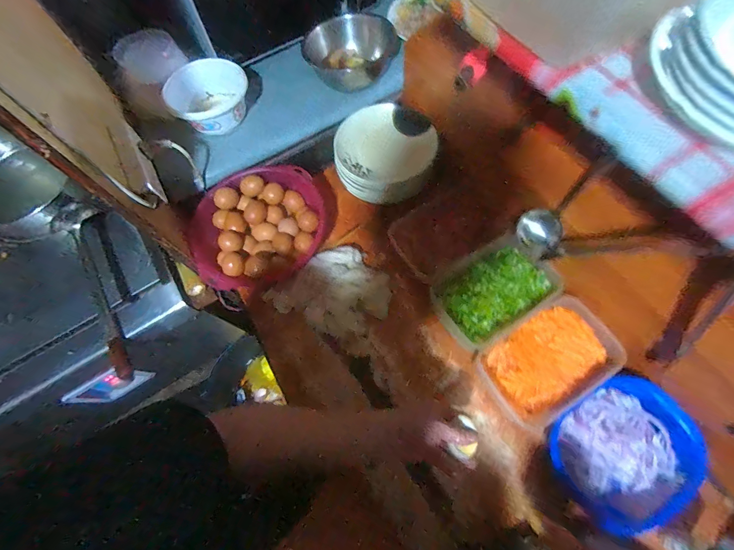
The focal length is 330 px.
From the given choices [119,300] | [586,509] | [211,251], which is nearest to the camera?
[586,509]

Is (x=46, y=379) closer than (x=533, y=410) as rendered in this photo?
No

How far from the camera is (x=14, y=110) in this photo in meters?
0.331

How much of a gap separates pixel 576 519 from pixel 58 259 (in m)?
1.194

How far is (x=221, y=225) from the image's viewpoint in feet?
2.272

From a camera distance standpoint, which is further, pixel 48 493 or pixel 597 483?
pixel 48 493

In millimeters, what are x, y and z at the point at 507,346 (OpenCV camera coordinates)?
(258, 132, 605)

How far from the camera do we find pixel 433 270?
0.675 meters

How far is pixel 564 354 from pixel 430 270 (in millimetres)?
282

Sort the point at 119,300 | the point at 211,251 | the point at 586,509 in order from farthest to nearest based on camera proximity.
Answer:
the point at 119,300, the point at 211,251, the point at 586,509

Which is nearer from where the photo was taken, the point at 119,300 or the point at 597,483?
the point at 597,483

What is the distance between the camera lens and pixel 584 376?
57.1cm

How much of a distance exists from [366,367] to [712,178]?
0.545 metres

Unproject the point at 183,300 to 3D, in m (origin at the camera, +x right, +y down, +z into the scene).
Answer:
(-0.403, 0.057, 0.724)

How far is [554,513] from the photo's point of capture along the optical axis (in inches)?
20.93

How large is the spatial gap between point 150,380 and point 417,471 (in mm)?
763

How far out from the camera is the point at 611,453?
54.1 cm

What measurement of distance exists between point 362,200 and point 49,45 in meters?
0.632

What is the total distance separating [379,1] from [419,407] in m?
0.990

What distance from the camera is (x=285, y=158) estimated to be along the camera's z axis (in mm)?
762

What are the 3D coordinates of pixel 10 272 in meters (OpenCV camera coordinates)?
(-0.871, -0.006, 0.806)

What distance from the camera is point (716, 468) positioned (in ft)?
1.833

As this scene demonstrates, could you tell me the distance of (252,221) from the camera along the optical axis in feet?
2.204
